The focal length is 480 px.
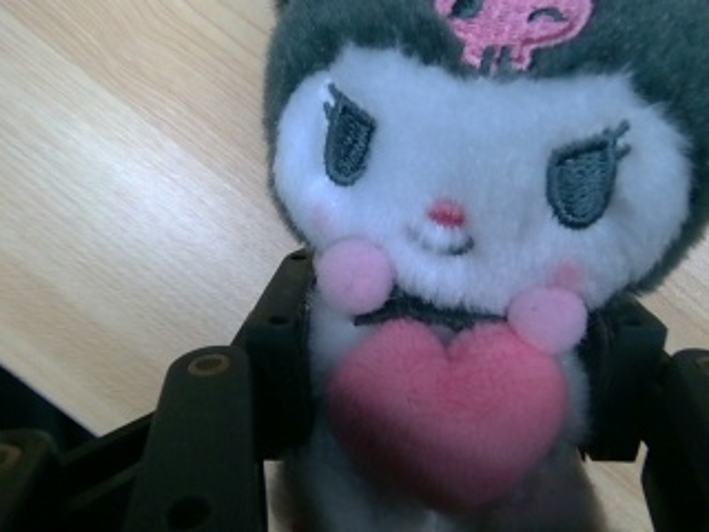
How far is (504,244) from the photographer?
0.062m

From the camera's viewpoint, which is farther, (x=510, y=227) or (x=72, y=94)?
(x=72, y=94)

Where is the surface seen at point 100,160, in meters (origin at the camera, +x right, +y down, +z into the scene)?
(-0.077, -0.032, 0.153)

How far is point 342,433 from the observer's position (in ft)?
0.237

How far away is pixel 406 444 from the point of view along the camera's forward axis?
6.6 centimetres

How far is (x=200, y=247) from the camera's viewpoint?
15.2 centimetres

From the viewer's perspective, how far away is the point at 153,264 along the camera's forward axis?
154mm

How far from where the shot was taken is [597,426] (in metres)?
0.075

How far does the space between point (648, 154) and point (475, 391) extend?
37 mm

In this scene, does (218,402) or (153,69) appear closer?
(218,402)

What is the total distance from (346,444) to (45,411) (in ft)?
0.457

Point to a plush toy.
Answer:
(479, 222)

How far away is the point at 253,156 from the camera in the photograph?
0.147 metres

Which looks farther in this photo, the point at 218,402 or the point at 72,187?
the point at 72,187

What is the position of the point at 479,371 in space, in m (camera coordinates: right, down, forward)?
(0.017, 0.015, 0.065)

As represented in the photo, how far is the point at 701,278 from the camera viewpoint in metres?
0.134

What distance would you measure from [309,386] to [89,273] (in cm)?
11.0

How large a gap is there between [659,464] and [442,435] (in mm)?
33
